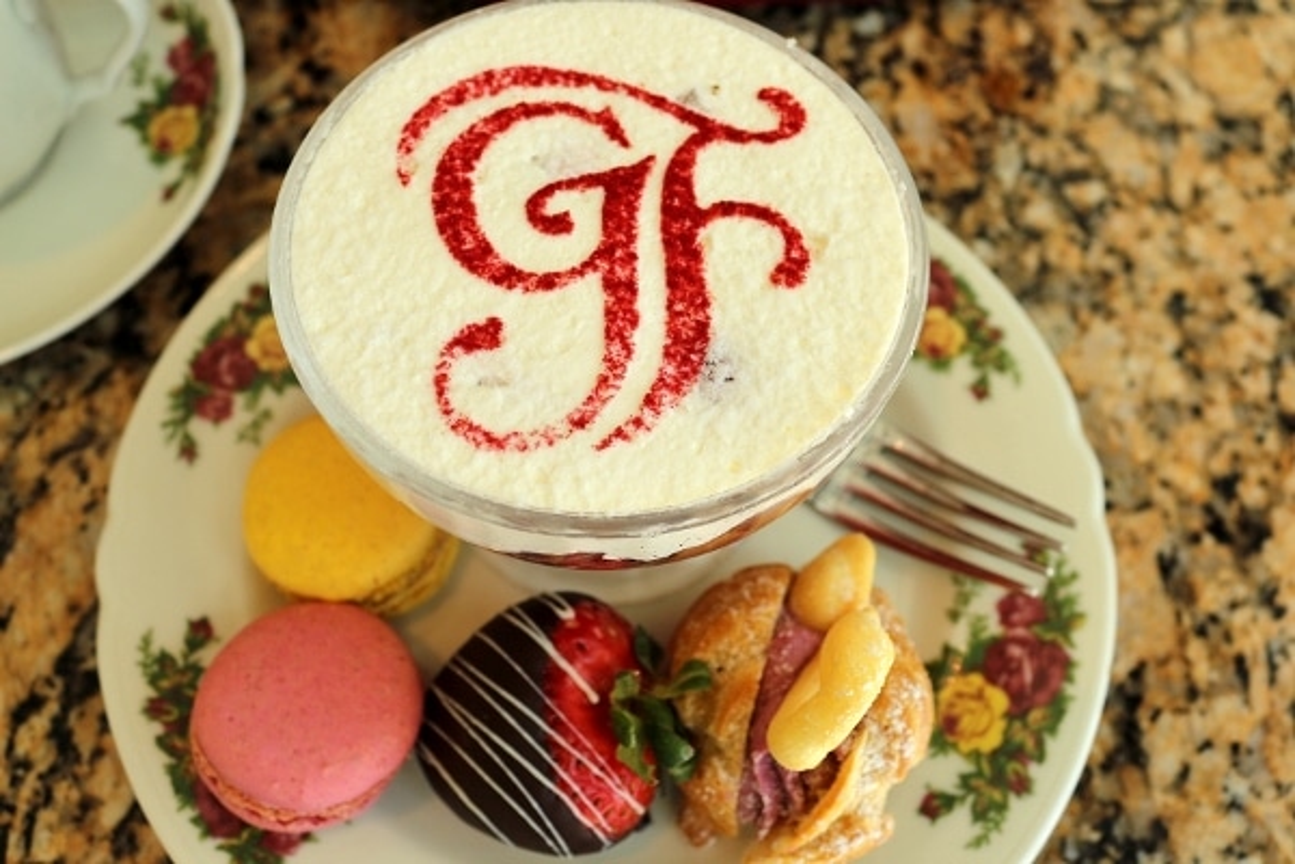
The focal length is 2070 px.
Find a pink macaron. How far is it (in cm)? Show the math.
Location: (305, 716)
Endpoints: (221, 800), (393, 631)
Span in the image = √((393 − 221)² + (800 − 631)²) = 241 px
Real span ≈ 3.9 cm
Depth = focal length × real span ÷ span in the image = 2070 × 3.9 ÷ 241 = 33.5 cm
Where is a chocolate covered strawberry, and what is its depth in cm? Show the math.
Location: (553, 726)
Endpoints: (432, 783), (702, 668)
Span in the image = √((702 − 432)² + (783 − 668)²) = 293 px
Real span ≈ 4.7 cm
Depth = focal length × real span ÷ span in the image = 2070 × 4.7 ÷ 293 = 33.2 cm
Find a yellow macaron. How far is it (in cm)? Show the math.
Location: (337, 528)
Endpoints: (253, 465), (430, 595)
Span in the image = √((430 − 253)² + (595 − 465)²) = 220 px
Real span ≈ 3.7 cm
Depth = focal length × real span ÷ span in the image = 2070 × 3.7 ÷ 220 = 34.8 cm
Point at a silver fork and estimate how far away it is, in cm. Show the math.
Location: (937, 510)
Endpoints: (836, 469), (1056, 556)
Span in the image = √((1056 − 836)² + (556 − 469)²) = 237 px
Real span ≈ 4.3 cm
Depth = focal length × real span ÷ span in the image = 2070 × 4.3 ÷ 237 = 37.6 cm
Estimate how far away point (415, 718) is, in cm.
33.9
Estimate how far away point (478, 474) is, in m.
0.307
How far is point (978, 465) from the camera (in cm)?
37.4
